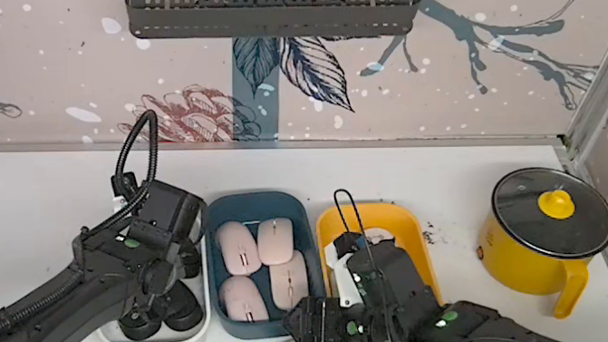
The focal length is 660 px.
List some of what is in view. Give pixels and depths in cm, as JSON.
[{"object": "yellow pot with black lid", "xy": [540, 236], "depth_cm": 95.1}]
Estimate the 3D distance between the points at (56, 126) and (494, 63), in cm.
80.1
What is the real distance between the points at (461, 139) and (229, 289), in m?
0.581
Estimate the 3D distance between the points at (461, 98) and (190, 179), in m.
0.522
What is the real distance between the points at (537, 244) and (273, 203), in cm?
39.7
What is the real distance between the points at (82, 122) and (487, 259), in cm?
75.4
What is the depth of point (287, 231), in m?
1.060
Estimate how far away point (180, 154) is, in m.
1.254
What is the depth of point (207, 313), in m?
0.940
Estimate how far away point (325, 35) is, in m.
1.122
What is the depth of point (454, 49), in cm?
113.4
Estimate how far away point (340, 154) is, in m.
1.248
